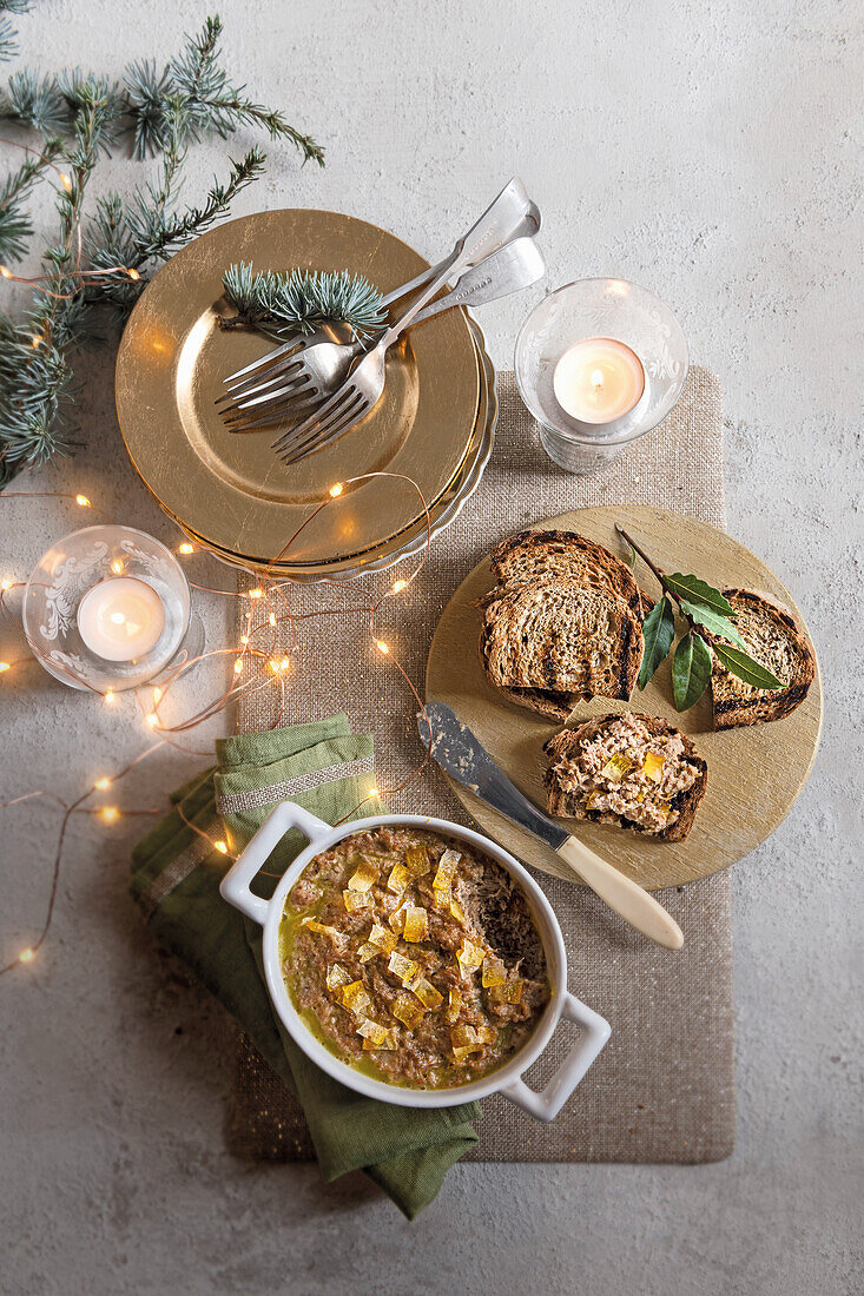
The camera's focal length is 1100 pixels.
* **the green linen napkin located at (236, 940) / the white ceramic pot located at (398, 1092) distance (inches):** 5
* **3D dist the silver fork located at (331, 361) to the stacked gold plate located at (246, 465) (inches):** 3
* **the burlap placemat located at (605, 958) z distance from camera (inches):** 24
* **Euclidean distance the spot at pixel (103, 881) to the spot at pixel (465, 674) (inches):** 10
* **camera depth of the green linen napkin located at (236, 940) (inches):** 24
